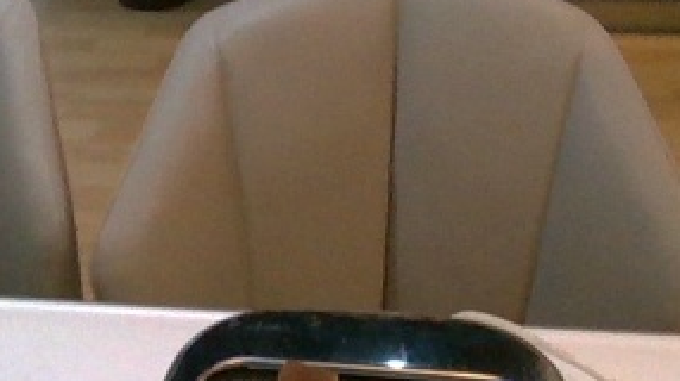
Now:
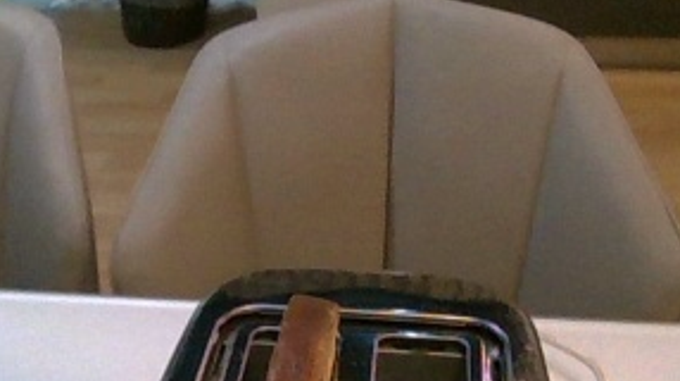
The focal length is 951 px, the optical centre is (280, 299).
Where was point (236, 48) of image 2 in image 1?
[227, 30]
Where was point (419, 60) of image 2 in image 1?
[425, 42]
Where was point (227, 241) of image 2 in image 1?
[217, 238]
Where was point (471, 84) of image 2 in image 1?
[481, 68]
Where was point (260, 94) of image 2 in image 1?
[253, 79]
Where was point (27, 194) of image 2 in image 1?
[3, 186]
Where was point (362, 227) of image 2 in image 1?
[363, 221]
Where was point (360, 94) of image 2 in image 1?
[361, 78]
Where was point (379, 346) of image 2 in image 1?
out of view
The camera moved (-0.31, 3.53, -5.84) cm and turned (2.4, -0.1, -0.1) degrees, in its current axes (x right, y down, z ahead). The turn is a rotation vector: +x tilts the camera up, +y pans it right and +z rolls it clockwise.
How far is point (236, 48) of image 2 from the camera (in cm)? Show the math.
Match in image 1: (227, 30)
Lens distortion: small
Without the rotation = (227, 30) rotated by (-2.4, 0.1, 0.1) degrees = (230, 72)
Parallax in y = 72 − 48 = 24 px
Pixels from centre = 72 − 299 = -227 px
Depth = (focal length × move down − pixels from centre × move ahead) / parallax = (951 × 3.53 − (-227) × (-5.84)) / 24 = (3357.03 − 1325.68) / 24 = 2031.35 / 24 = 84.6 cm
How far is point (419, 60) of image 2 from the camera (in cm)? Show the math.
Match in image 1: (425, 42)
Lens distortion: small
Without the rotation = (425, 42) rotated by (-2.4, 0.1, 0.1) degrees = (426, 84)
Parallax in y = 84 − 60 = 24 px
Pixels from centre = 84 − 299 = -215 px
Depth = (focal length × move down − pixels from centre × move ahead) / parallax = (951 × 3.53 − (-215) × (-5.84)) / 24 = (3357.03 − 1255.6) / 24 = 2101.43 / 24 = 87.6 cm
